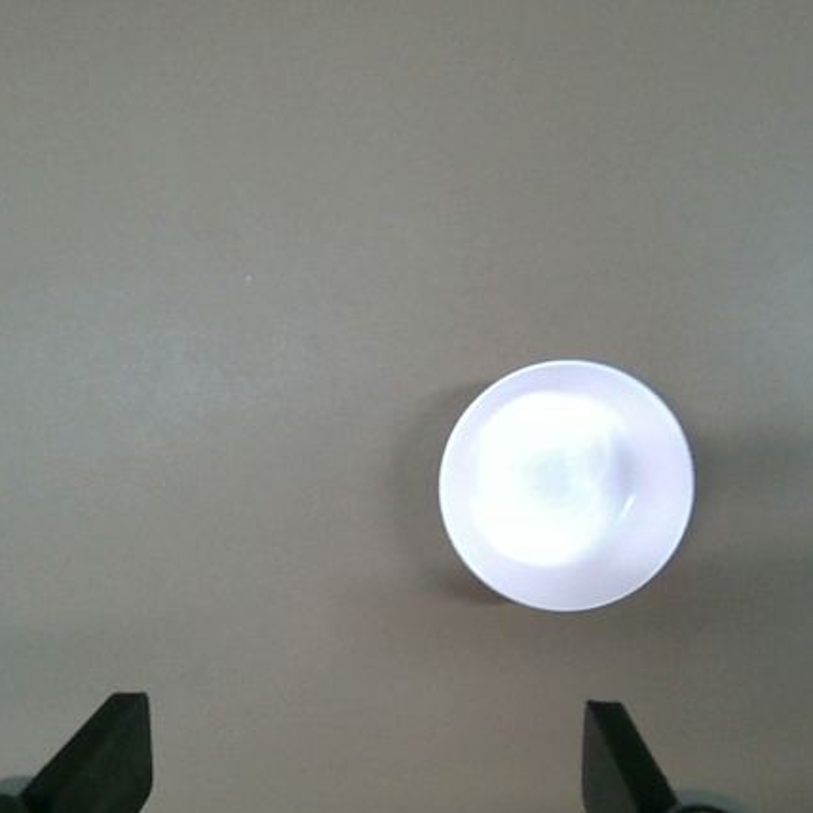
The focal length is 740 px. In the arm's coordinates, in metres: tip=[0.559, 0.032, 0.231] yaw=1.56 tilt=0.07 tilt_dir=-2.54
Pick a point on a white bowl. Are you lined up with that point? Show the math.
White bowl: pixel (567, 479)
Where the gripper would land: (413, 565)
Offset right in the picture ≈ 0.083 m
Offset up in the picture ≈ 0.046 m
Picture right, in the arm's axes = (cos(yaw), sin(yaw)) = (cos(1.56), sin(1.56)) = (0.011, 1.000)
Picture up, in the arm's axes = (-sin(yaw), cos(yaw)) = (-1.000, 0.011)
Move = offset right × picture right + offset up × picture up = 0.083 × (0.011, 1.000) + 0.046 × (-1.000, 0.011) = (-0.045, 0.084) m
New position = tip + move = (0.559, 0.032) + (-0.045, 0.084) = (0.514, 0.116) m
Length of the move = √((-0.045)² + 0.084²) = 0.095 m
Lined up (within 0.02 m)? 0.095 ≥ 0.02, so no
